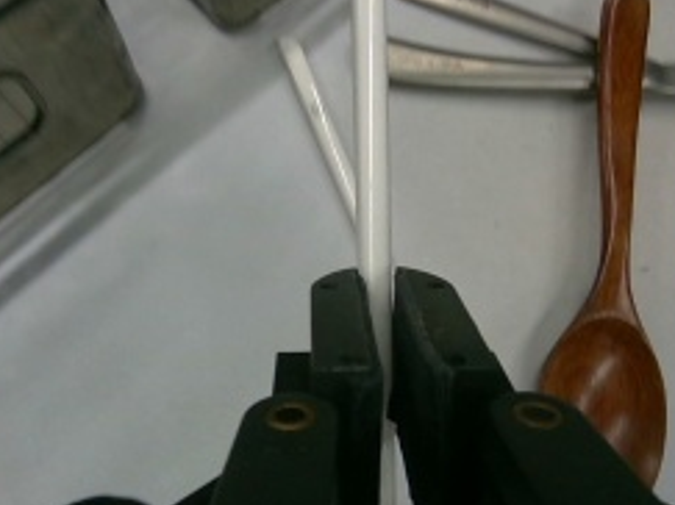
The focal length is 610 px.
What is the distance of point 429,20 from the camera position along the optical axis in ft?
0.773

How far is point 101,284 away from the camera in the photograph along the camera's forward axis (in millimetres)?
204

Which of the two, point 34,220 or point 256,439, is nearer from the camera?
point 256,439

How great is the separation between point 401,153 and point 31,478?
0.545ft

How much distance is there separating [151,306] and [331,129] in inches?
3.56

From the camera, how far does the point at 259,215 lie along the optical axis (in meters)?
0.214

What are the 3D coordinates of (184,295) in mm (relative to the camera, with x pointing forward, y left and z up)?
(205, 52, -15)

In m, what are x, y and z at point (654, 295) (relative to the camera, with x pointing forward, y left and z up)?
(0.215, -0.113, -0.015)

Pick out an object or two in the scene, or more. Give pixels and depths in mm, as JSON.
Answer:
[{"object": "white chopstick", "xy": [370, 112], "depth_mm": 91}]

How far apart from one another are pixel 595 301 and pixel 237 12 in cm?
15.9

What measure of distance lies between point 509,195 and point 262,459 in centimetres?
17.9

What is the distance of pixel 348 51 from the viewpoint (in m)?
0.231

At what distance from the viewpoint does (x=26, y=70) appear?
161 millimetres

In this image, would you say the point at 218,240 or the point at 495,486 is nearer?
the point at 495,486

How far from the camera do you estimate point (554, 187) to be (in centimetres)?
22.3

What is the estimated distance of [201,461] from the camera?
0.192 m

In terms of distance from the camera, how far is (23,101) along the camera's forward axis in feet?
0.555

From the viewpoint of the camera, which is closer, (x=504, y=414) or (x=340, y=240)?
(x=504, y=414)
